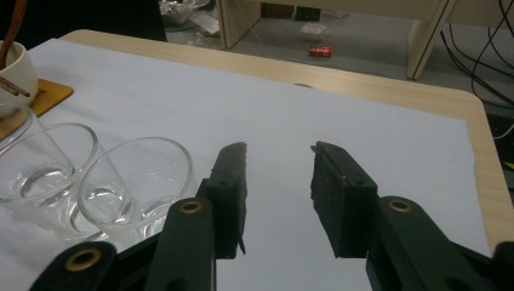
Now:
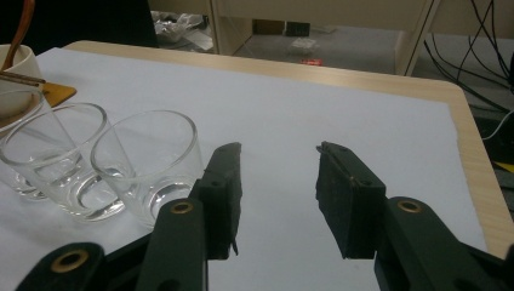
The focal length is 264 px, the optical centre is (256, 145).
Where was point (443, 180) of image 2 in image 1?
[455, 212]
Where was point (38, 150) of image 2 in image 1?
[27, 173]
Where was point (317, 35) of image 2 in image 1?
[327, 20]
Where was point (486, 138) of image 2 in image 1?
[499, 137]
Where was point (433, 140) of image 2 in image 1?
[447, 164]
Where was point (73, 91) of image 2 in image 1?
[70, 91]
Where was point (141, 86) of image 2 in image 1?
[140, 88]
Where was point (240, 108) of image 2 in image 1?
[243, 118]
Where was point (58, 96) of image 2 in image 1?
[54, 96]
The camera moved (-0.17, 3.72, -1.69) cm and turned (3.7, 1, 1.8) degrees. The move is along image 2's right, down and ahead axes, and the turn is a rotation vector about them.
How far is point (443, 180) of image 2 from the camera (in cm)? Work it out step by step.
Match in image 1: (455, 212)
Lens distortion: small
Without the rotation = (455, 212) rotated by (-3.7, -1, -1.8) degrees = (454, 223)
Shift in y = 223 - 180 = 43 px
Pixels from centre = 223 - 145 = 78 px
Depth = (focal length * move down - pixels from centre * move ahead) / shift = (264 * 3.72 - 78 * (-1.69)) / 43 = (982.08 - (-131.82)) / 43 = 1113.9 / 43 = 25.9 cm
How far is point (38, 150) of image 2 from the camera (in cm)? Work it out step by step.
Match in image 1: (27, 173)
Lens distortion: small
Without the rotation = (27, 173) rotated by (-3.7, -1, -1.8) degrees = (18, 198)
Shift in y = 198 - 150 = 48 px
Pixels from centre = 198 - 145 = 53 px
Depth = (focal length * move down - pixels from centre * move ahead) / shift = (264 * 3.72 - 53 * (-1.69)) / 48 = (982.08 - (-89.57)) / 48 = 1071.65 / 48 = 22.3 cm
